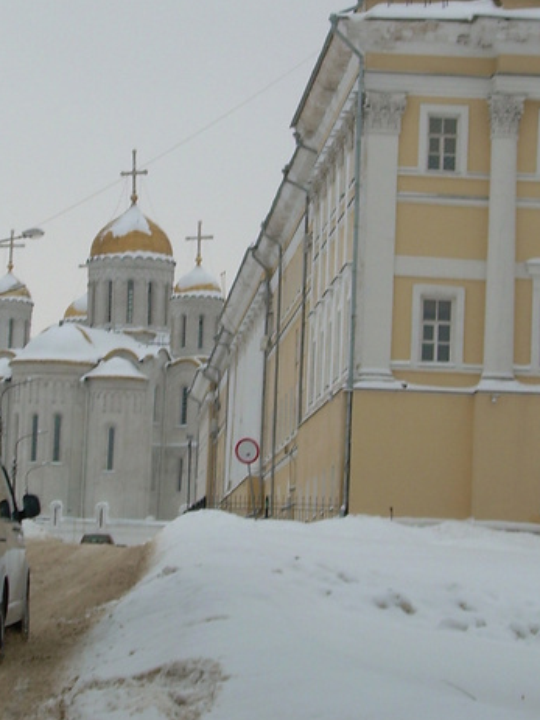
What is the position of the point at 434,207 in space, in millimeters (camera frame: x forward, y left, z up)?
(38767, -3546, 3284)

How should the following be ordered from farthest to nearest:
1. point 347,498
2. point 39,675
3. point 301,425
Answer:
point 301,425 > point 347,498 > point 39,675

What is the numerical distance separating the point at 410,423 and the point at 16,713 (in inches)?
1086

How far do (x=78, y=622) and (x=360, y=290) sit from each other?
21924 mm

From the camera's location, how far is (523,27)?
38401 millimetres

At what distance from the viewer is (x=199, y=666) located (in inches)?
418

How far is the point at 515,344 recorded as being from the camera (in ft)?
127

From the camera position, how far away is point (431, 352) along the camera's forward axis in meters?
38.7

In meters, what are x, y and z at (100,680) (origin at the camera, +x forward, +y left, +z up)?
(11.31, 1.06, -2.01)

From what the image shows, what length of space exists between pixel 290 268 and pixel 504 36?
17.9 metres

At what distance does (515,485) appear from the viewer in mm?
38016

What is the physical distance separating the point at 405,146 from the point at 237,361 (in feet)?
129

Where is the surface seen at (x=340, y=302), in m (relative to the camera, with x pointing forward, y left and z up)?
(40.57, -1.57, 1.30)

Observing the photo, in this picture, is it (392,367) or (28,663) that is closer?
(28,663)

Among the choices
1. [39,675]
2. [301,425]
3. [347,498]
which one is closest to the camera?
[39,675]

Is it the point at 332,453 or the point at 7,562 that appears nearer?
the point at 7,562

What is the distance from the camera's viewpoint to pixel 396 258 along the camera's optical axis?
3846 cm

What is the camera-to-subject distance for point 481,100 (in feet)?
128

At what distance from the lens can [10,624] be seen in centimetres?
1496

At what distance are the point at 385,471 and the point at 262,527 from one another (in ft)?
41.8

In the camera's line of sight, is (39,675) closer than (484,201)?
Yes

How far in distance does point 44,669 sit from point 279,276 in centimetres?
4585

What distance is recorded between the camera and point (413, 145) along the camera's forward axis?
1526 inches
